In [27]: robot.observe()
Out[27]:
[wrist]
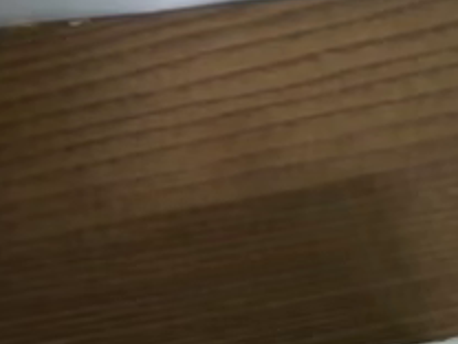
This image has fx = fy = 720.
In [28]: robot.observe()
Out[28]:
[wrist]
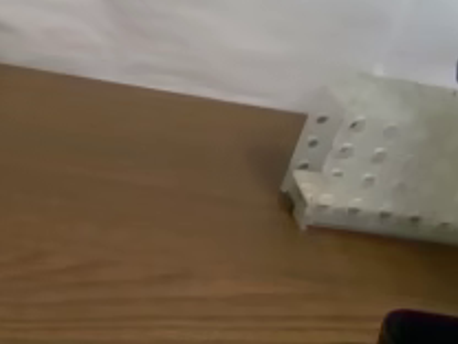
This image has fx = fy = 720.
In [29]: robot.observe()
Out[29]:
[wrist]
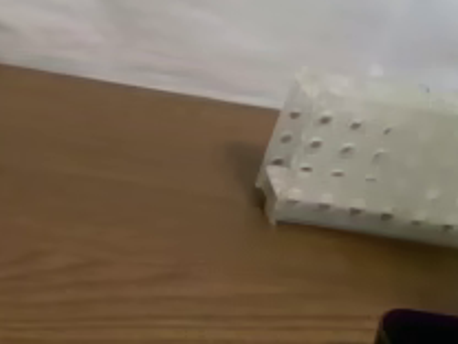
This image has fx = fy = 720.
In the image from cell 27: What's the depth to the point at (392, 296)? 27 cm
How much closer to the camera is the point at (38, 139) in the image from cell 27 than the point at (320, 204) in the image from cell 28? 26 cm
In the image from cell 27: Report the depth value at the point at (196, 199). 26 cm
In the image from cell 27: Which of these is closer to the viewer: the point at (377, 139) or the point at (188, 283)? the point at (188, 283)
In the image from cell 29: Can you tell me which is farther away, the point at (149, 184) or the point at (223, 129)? the point at (223, 129)
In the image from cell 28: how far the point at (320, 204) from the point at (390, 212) 5 cm
